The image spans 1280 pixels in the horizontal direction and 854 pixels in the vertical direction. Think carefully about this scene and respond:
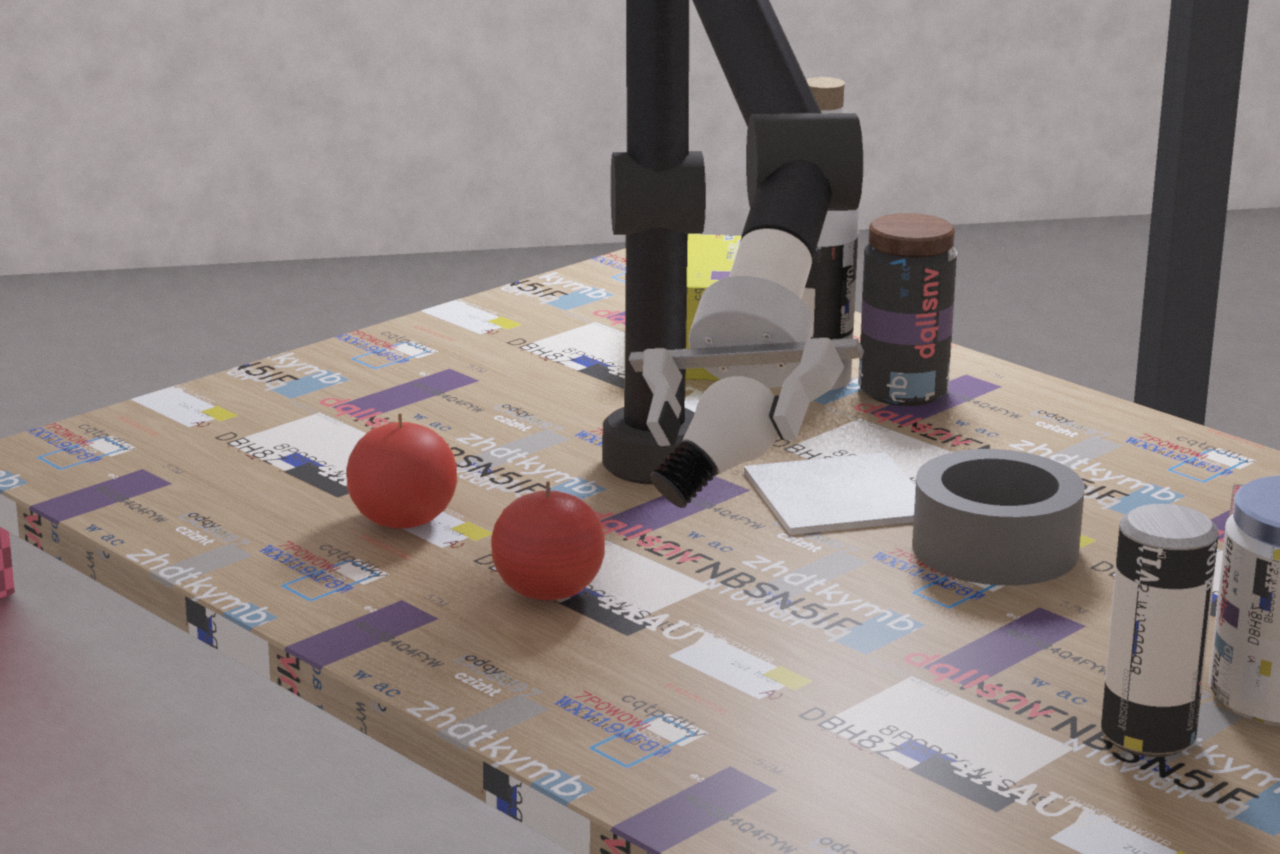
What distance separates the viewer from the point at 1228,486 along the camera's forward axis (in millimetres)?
1735

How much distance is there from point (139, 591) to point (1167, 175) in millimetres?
1988

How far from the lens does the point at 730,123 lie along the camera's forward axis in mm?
4322

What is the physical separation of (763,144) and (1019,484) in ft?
1.215

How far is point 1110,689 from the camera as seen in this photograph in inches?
54.75

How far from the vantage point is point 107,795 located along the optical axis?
2645 mm

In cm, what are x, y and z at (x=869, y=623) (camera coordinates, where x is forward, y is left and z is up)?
(153.7, -14.1, -12.1)

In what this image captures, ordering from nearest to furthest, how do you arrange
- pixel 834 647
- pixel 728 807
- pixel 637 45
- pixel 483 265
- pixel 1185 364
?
pixel 728 807
pixel 834 647
pixel 637 45
pixel 1185 364
pixel 483 265

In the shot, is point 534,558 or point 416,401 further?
point 416,401

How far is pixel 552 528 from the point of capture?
152.6 centimetres

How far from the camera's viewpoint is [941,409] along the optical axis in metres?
1.860

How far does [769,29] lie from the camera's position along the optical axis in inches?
57.93

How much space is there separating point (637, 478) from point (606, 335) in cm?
29.5

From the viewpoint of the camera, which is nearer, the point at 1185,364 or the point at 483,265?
the point at 1185,364

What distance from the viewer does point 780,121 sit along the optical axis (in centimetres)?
140.9

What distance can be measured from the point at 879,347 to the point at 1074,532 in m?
0.298

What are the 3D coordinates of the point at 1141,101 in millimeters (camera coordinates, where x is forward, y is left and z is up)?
(4459, -893, 580)
